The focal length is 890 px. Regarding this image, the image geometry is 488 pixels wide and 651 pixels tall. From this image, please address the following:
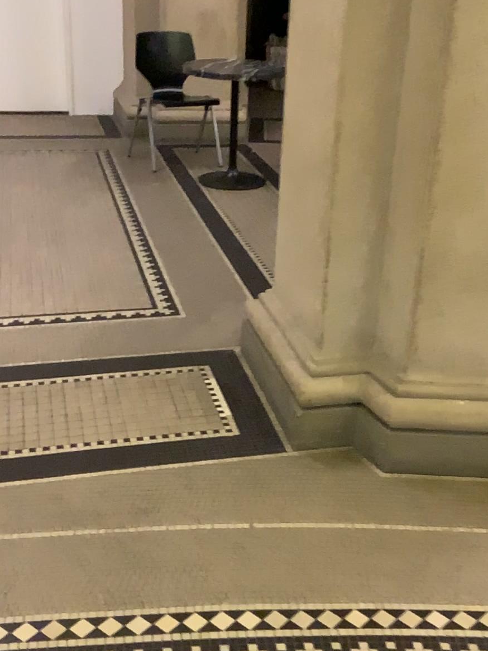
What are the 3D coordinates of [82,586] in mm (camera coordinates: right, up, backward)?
(-380, -614, -2138)

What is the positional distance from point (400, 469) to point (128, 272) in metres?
1.79

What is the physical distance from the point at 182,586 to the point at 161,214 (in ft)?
9.79

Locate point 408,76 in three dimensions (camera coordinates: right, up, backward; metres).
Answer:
(0.45, 0.68, -2.39)

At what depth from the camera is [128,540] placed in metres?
2.31

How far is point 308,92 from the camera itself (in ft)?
8.30

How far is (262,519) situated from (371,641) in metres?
0.49

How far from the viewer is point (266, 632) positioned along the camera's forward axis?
203 cm

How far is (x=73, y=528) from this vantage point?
2345 mm

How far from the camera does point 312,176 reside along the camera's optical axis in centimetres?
259

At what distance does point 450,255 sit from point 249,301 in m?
1.11

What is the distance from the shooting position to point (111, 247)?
14.2 ft

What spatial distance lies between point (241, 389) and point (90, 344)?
25.3 inches

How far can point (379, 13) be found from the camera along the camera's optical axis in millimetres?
2392

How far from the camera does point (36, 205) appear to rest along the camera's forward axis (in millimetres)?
4922

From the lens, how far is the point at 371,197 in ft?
8.45

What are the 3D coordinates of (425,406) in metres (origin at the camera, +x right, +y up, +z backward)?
(0.53, -0.23, -2.60)
